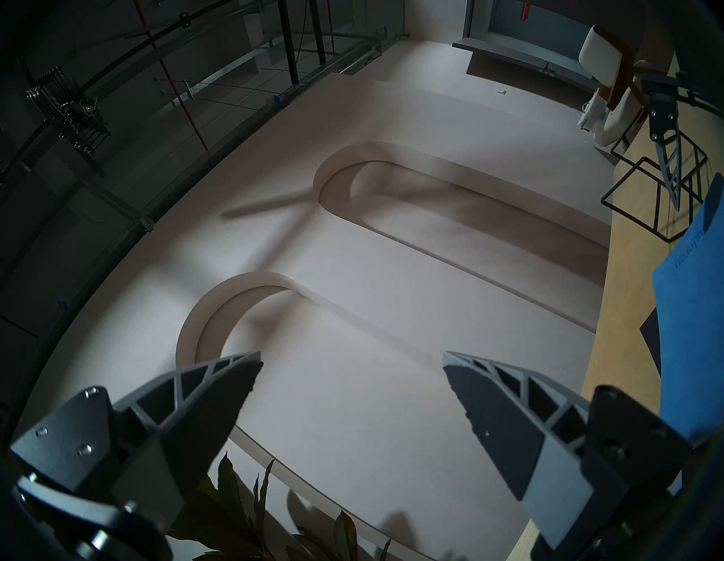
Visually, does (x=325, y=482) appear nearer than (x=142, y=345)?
Yes

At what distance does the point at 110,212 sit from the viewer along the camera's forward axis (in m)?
2.568

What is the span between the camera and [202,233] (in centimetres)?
172.2

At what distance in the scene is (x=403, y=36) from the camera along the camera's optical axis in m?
3.585

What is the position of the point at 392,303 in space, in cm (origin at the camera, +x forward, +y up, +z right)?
(139.7, -12.9, 18.6)

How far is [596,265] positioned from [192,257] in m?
2.579

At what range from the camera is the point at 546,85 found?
2.678 metres

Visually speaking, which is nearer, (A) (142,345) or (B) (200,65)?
(A) (142,345)

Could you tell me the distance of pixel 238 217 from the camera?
69.38 inches

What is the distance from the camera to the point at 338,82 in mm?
2532

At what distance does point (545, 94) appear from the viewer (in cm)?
258.3

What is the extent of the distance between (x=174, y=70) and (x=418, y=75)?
9.658ft

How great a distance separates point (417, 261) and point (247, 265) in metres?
0.968

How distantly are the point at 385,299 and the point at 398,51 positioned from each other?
144.13 inches

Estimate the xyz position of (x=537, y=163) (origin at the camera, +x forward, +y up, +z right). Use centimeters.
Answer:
(176.3, 80.2, 127.2)

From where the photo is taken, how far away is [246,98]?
3818 mm

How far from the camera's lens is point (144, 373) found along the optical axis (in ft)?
4.269

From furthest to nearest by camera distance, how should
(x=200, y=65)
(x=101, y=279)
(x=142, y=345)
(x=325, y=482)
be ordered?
(x=200, y=65)
(x=101, y=279)
(x=142, y=345)
(x=325, y=482)

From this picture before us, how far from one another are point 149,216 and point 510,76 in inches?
155.53

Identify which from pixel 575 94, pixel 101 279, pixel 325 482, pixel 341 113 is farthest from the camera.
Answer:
pixel 575 94

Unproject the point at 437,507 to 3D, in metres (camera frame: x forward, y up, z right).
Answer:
(1.104, -1.045, 0.375)

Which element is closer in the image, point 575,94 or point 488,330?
point 488,330

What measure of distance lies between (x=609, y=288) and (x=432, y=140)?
1.824 meters
